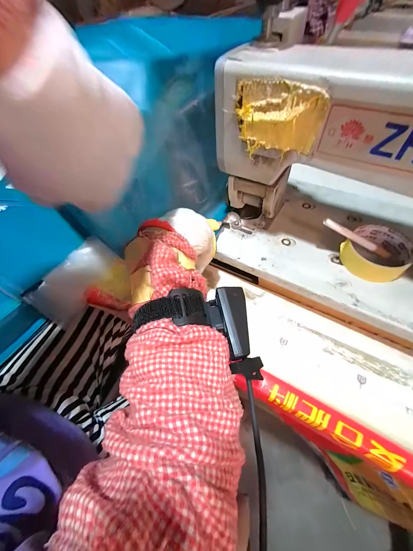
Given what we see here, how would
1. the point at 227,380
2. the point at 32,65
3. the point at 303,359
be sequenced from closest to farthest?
the point at 32,65 < the point at 227,380 < the point at 303,359

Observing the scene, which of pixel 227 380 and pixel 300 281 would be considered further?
pixel 300 281

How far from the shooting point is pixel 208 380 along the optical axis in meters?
0.158

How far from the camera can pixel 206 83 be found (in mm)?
363

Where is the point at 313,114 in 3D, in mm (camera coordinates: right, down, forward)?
(99, -149, 210)

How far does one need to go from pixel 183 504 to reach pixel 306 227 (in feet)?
1.219

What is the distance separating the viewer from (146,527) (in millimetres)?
96

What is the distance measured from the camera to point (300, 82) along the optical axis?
0.664 feet

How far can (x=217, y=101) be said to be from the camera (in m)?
0.247

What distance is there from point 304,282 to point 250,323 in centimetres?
9.6

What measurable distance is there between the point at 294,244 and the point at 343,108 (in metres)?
0.179

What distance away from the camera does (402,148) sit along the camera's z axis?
19.4cm

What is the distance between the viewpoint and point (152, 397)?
0.143 meters

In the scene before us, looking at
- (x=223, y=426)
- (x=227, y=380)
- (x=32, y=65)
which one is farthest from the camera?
(x=227, y=380)

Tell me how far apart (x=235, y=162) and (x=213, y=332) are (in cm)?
23.3

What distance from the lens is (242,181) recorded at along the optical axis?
0.318 m

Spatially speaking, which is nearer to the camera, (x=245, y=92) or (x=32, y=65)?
(x=32, y=65)

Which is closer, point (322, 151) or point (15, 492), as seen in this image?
point (15, 492)

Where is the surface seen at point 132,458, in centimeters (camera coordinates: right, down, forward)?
(-3.9, 9.6, 11.5)

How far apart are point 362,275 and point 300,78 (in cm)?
23.8

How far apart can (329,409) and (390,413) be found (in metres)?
0.069

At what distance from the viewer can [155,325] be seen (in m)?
0.170

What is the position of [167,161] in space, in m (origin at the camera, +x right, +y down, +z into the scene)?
(-0.071, -0.208, 0.417)
